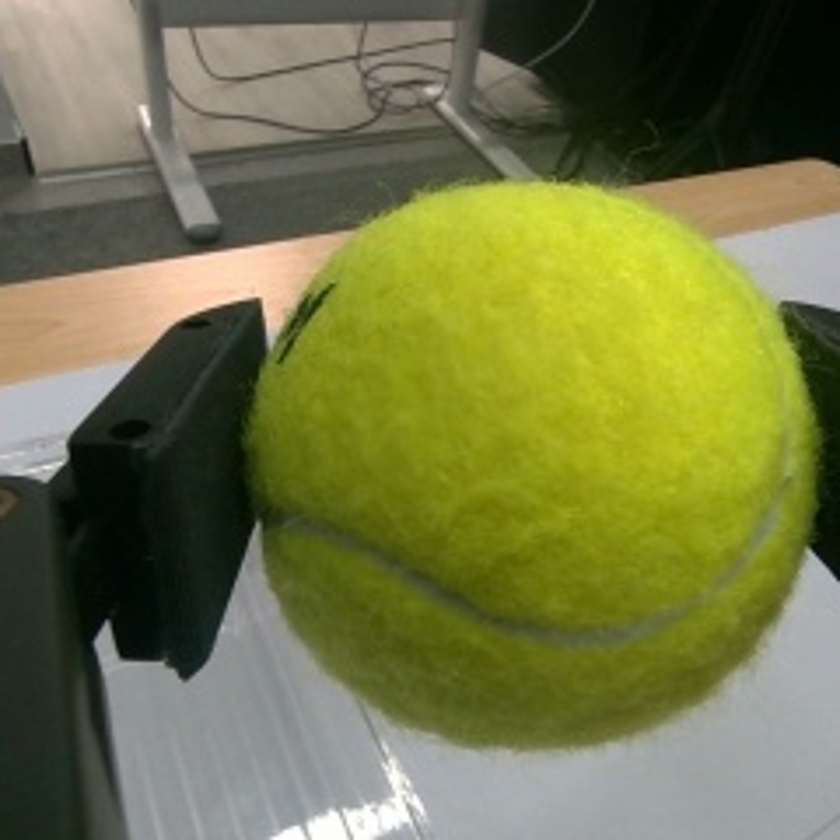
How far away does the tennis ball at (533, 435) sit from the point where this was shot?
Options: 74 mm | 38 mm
74 mm
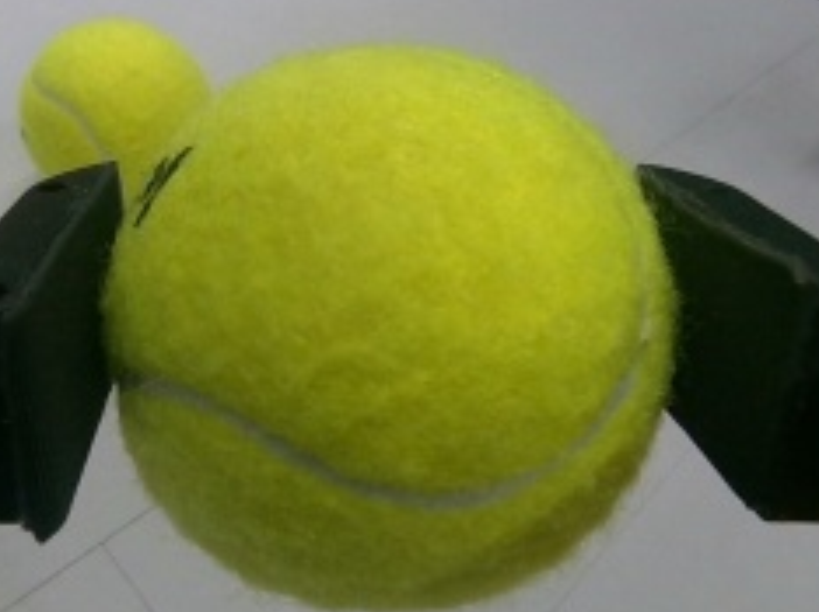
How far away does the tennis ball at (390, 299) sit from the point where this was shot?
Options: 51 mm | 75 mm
75 mm
